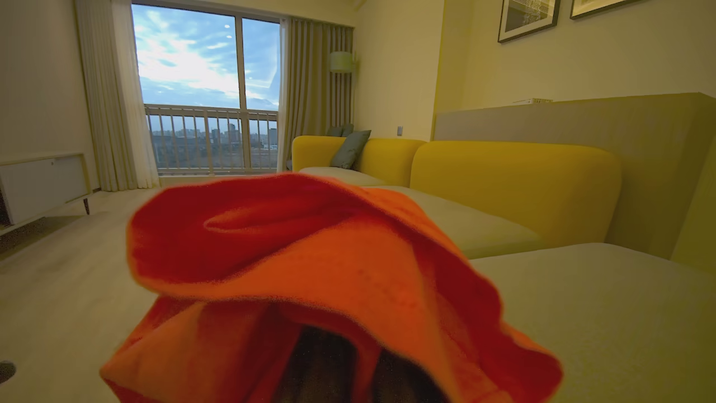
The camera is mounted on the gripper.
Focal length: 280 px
Prompt: Check the photo: how much farther is the point at <51, 49> than the point at <79, 373>? Report lengths in m. Just the number.
Response: 1.64

Prompt: What's the camera's distance to the seat near <604, 313>? Report lengths in m. Just the number.
Response: 0.52

Prompt: Work out how far the point at <274, 144> is from the camera's viewpoint. Report lengths in m. Just the number.
Response: 4.28

Prompt: Estimate the distance between the camera and the point at <358, 46>. Report lengths in m. Just the number.
Response: 3.80

Prompt: Please determine how far apart the point at <79, 373> and the point at <142, 141> are. Report lengths in m. Just the number.
Response: 3.42

Prompt: Between the point at <63, 333> and the point at <142, 141>, which is further from where the shot was taken?
Response: point at <142, 141>

